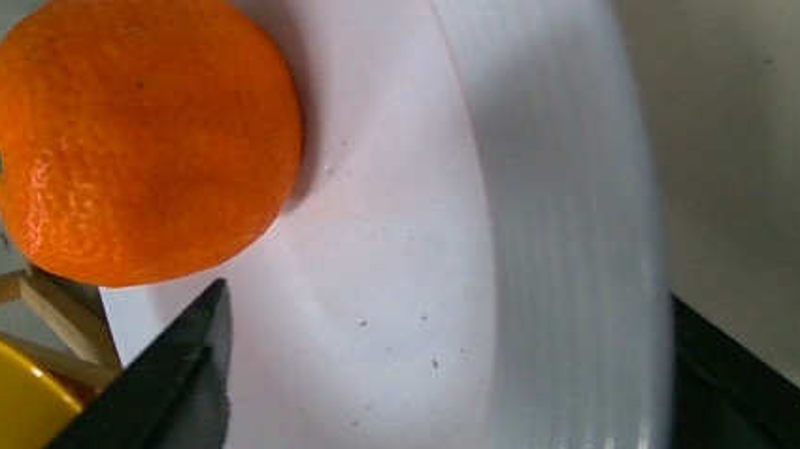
how far is the orange off the gripper centerline, left or right? A rough figure will do.
Answer: 5 cm to the left.
how far is the plate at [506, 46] off the gripper centerline, left or right? A rough figure will do.
Answer: 1 cm to the right.
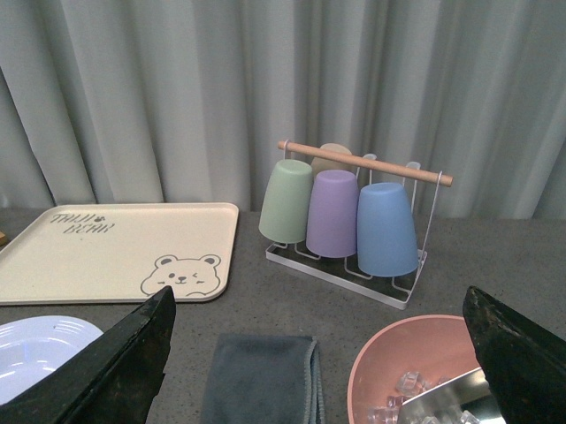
how far is the pink bowl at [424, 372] off the gripper centerline, left or right? A rough figure will do.
Answer: 13 cm to the right.
how far is the grey cloth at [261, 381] off the gripper centerline, left or right? A rough figure will do.
Answer: 3 cm to the left.
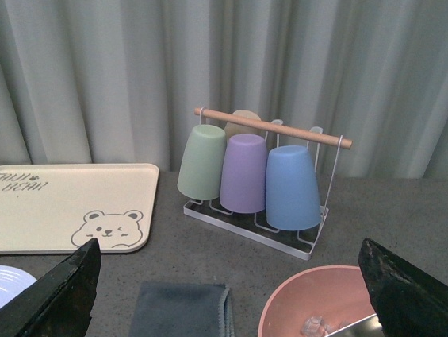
how far is the pink bowl at [324, 315] off the gripper centerline, left or right? A rough figure will do.
Answer: 13 cm to the right.
